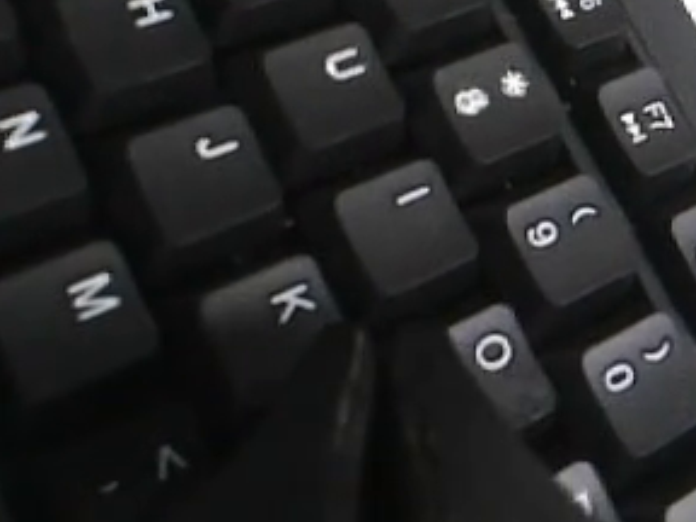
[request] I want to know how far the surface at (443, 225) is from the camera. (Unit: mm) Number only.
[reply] 138
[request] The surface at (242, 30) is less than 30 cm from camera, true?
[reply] yes
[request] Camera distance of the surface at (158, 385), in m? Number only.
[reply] 0.125
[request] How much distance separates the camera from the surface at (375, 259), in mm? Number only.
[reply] 134
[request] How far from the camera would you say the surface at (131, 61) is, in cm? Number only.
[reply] 13.2
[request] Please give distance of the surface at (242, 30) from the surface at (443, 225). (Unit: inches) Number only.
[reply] 1.3
